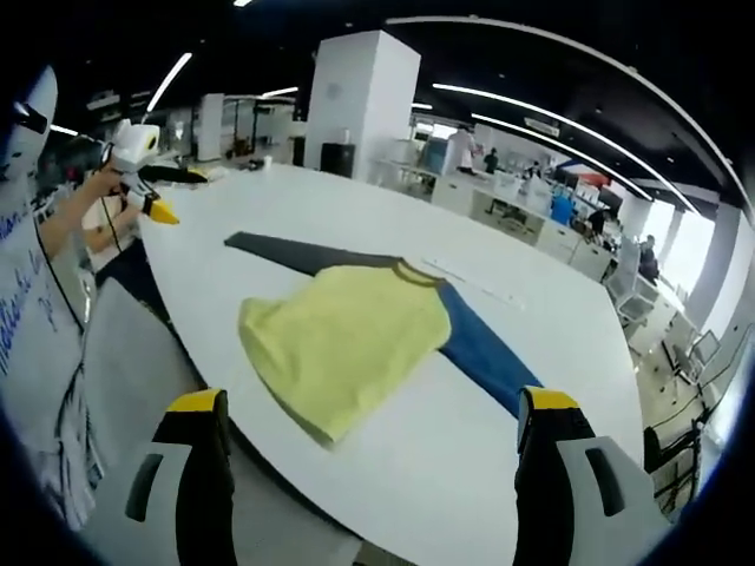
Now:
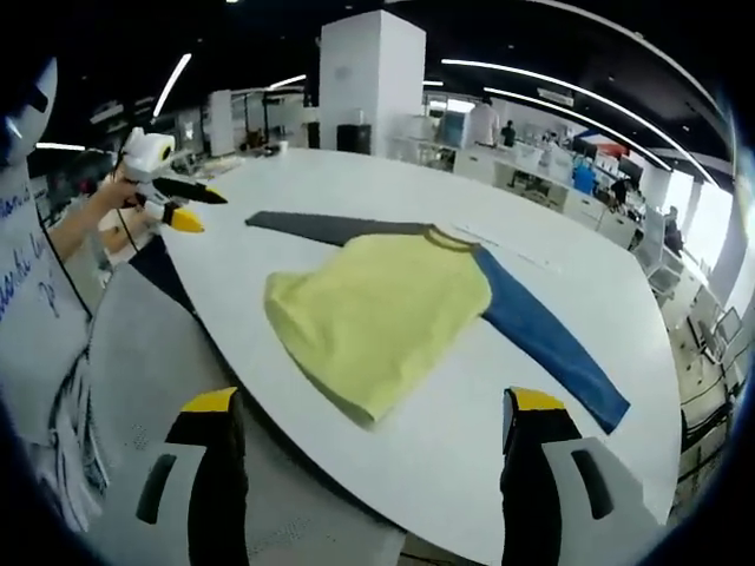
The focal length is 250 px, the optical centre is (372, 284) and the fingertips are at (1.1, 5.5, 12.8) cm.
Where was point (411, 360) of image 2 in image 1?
[368, 390]
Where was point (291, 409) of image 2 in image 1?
[261, 427]
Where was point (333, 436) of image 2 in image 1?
[297, 453]
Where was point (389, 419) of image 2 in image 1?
[347, 441]
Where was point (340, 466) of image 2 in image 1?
[304, 479]
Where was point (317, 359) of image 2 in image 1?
[285, 384]
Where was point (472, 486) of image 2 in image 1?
[427, 501]
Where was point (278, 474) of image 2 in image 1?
[251, 484]
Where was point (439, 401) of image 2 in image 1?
[393, 428]
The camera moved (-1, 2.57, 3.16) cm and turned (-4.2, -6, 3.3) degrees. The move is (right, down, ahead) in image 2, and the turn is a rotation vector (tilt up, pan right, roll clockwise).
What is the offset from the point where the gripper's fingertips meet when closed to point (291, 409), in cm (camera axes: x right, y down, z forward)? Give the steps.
In image 1: (261, 427)
Lens distortion: too large to triangulate
Depth ≈ 23.9 cm
Right of the camera ≈ -8.8 cm
Down from the camera ≈ 13.7 cm
Offset = (right, down, depth) − fingertips = (-8.8, 13.7, 23.9) − (1.1, 5.5, 12.8) = (-9.9, 8.2, 11.1) cm
Would closing now pinch that exact spot? no
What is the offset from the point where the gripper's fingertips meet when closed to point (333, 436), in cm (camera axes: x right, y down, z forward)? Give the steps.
In image 1: (297, 453)
Lens distortion: too large to triangulate
Depth ≈ 21.9 cm
Right of the camera ≈ -4.0 cm
Down from the camera ≈ 15.6 cm
Offset = (right, down, depth) − fingertips = (-4.0, 15.6, 21.9) − (1.1, 5.5, 12.8) = (-5.1, 10.1, 9.1) cm
Would closing now pinch that exact spot? no
